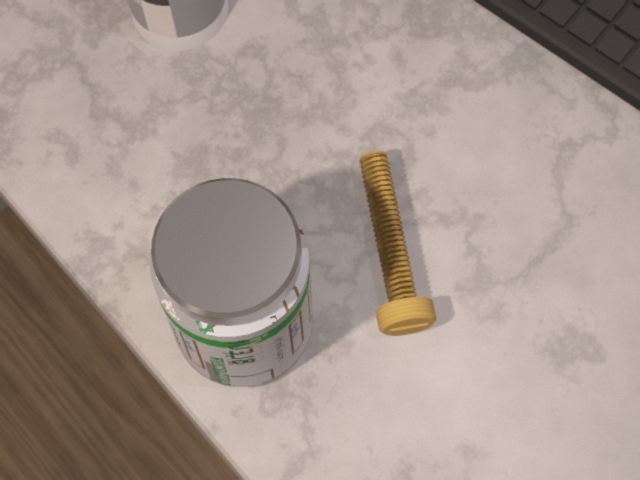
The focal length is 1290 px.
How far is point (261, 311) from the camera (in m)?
0.57
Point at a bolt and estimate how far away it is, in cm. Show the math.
Location: (393, 253)
Edges: (371, 152), (409, 333)
Span in pixels = sqrt((409 - 371)^2 + (333 - 152)^2) = 185 px
Actual span: about 10.0 cm
Distance = focal length * actual span / span in pixels = 1290 * 10.0 / 185 = 69.7 cm
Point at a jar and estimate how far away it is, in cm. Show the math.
Location: (233, 281)
Edges: (162, 306), (308, 257)
Span in pixels = sqrt((308 - 162)^2 + (306 - 257)^2) = 154 px
Actual span: about 7.0 cm
Distance = focal length * actual span / span in pixels = 1290 * 7.0 / 154 = 58.6 cm
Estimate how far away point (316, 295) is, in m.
0.69
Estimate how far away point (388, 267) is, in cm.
67.2
